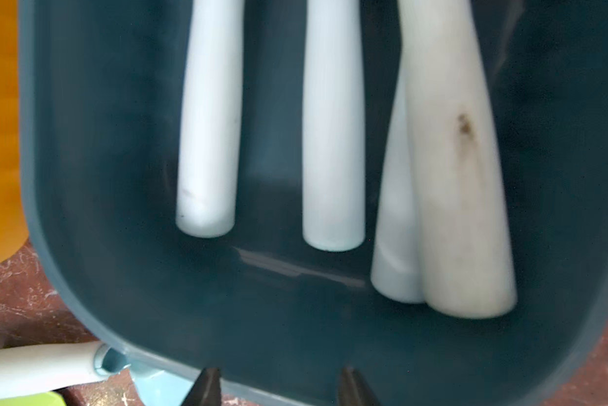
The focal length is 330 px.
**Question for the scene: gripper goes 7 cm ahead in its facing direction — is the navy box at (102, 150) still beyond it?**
no

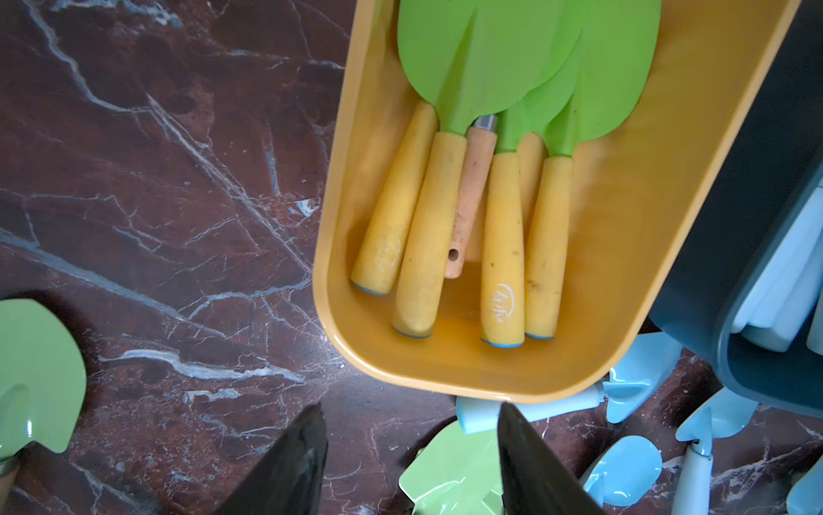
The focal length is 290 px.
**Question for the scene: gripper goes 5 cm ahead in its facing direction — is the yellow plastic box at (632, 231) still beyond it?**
yes

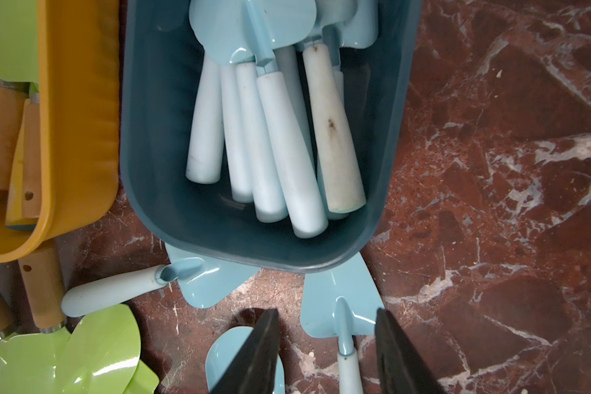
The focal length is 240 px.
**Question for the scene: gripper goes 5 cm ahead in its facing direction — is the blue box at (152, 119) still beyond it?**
yes

